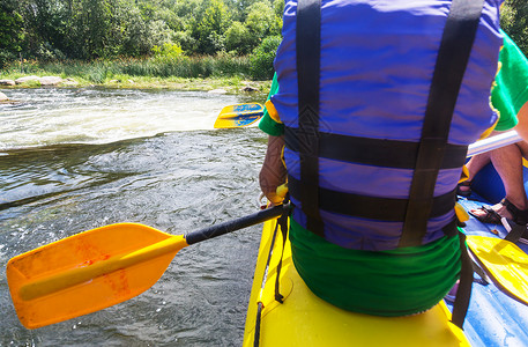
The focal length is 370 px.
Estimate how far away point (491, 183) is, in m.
2.092
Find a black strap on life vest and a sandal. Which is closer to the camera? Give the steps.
Black strap on life vest: at (374, 149), depth ≈ 83.4 cm
Sandal: at (488, 215), depth ≈ 179.1 cm
Comparison: 83.4 < 179.1
Closer to the camera: black strap on life vest
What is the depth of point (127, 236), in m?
1.451
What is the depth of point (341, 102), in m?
0.837
